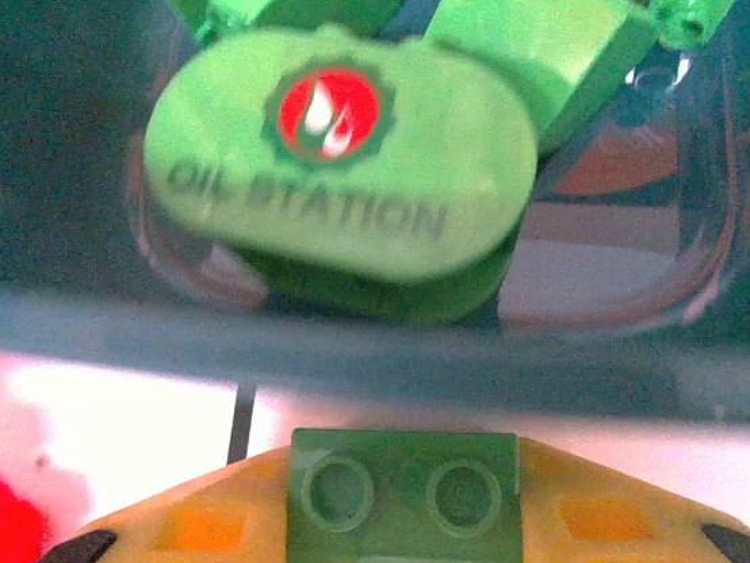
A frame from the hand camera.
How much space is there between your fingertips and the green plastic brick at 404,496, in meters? 0.024
